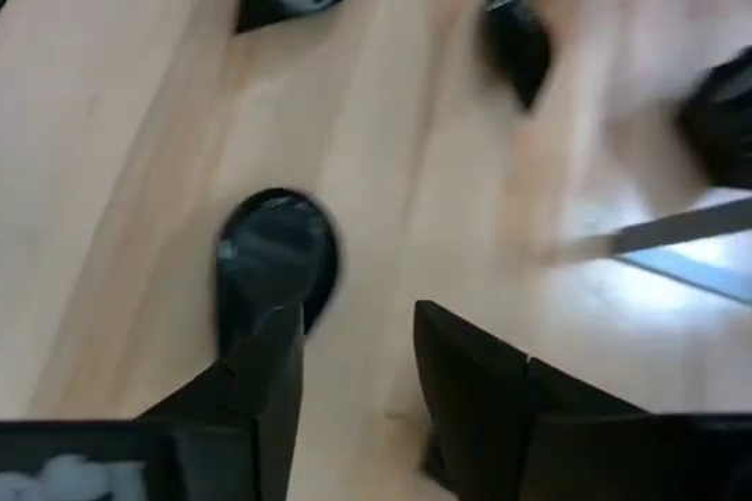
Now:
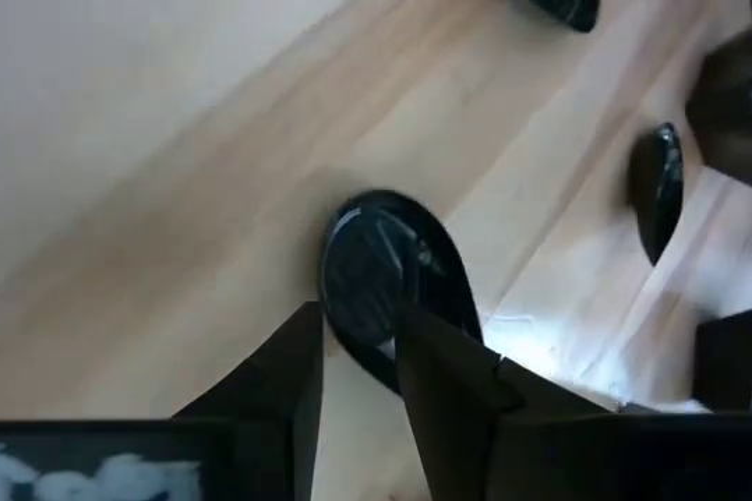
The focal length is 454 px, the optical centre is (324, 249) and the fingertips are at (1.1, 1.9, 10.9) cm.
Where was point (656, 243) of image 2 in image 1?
[524, 95]
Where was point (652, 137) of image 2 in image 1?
[488, 11]
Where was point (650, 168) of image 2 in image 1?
[502, 31]
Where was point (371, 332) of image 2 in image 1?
[302, 294]
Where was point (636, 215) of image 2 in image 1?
[510, 80]
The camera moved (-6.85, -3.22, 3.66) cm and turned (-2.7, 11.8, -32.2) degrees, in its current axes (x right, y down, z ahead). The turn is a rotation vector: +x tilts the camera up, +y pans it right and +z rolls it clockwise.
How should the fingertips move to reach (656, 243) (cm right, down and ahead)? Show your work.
Same point in image 1: (524, 95)
Lens distortion: small
Without the rotation = (524, 95) rotated by (2.7, -11.8, 32.2) degrees = (478, 183)
Parallax in x = 478 - 656 = -178 px
Pixels from centre = 478 - 324 = 154 px
Depth = (focal length · move right - pixels from centre · move ahead) / parallax = (454 · (-6.85) - 154 · 3.66) / (-178) = (-3109.9 - 563.64) / (-178) = -3673.54 / (-178) = 20.6 cm
Right of the camera ≈ 15.3 cm
Down from the camera ≈ -0.3 cm
Offset = (right, down, depth) - fingertips = (15.3, -0.3, 20.6) - (1.1, 1.9, 10.9) = (14.2, -2.2, 9.7) cm
Between the fingers? no
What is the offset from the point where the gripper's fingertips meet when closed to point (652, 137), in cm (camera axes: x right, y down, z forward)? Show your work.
Same point in image 1: (488, 11)
Lens distortion: small
Without the rotation = (488, 11) rotated by (2.7, -11.8, 32.2) degrees = (494, 97)
Parallax in x = 494 - 652 = -158 px
Pixels from centre = 494 - 324 = 170 px
Depth = (focal length · move right - pixels from centre · move ahead) / parallax = (454 · (-6.85) - 170 · 3.66) / (-158) = (-3109.9 - 622.2) / (-158) = -3732.1 / (-158) = 23.6 cm
Right of the camera ≈ 17.3 cm
Down from the camera ≈ -5.9 cm
Offset = (right, down, depth) - fingertips = (17.3, -5.9, 23.6) - (1.1, 1.9, 10.9) = (16.2, -7.8, 12.7) cm
Between the fingers? no
